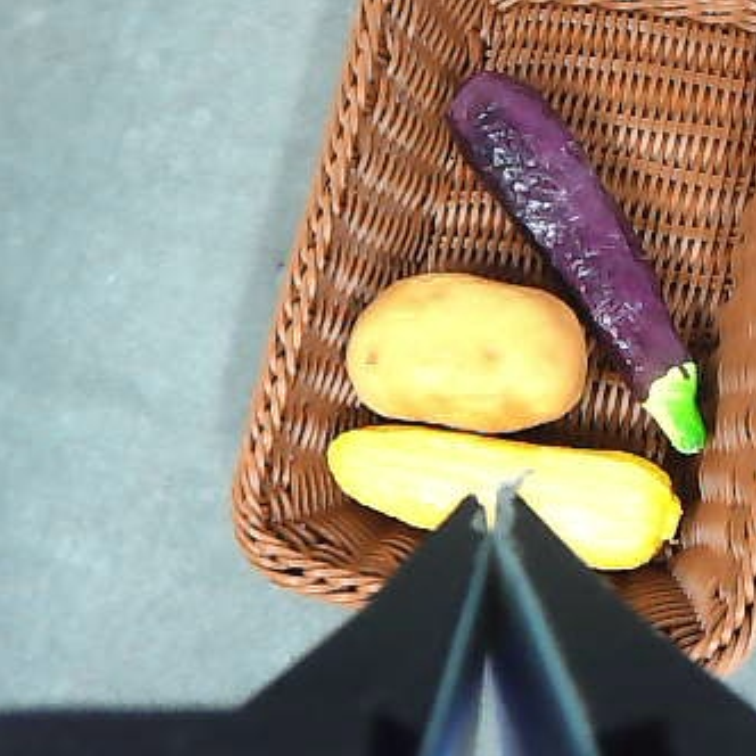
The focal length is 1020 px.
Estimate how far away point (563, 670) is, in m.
0.086
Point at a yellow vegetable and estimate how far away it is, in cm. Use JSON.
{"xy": [606, 502], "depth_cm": 36.1}
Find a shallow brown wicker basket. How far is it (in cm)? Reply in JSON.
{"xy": [693, 14], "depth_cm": 43.4}
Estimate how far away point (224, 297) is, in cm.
46.2
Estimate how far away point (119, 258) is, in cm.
47.4
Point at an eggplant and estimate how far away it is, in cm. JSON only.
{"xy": [520, 149], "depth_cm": 39.5}
